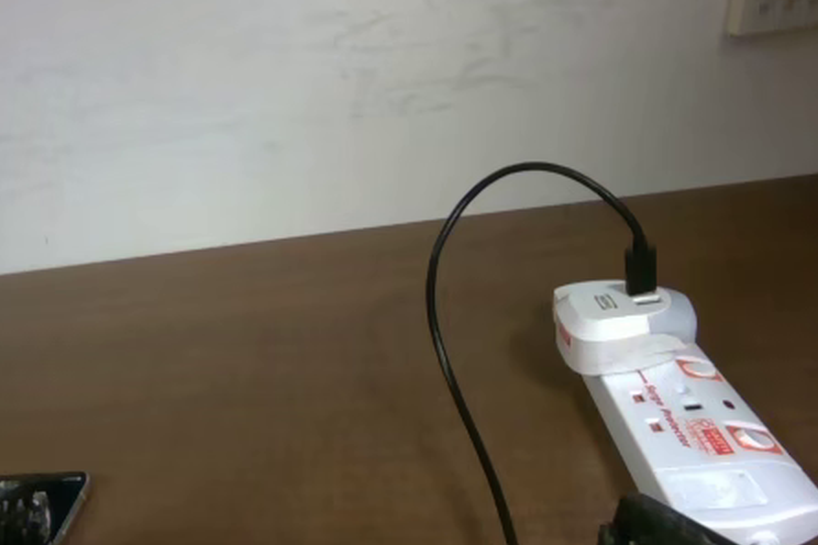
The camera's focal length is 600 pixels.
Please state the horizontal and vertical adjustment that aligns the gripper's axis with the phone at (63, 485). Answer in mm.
left 158 and down 174

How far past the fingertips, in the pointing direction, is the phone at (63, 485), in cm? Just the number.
20.0

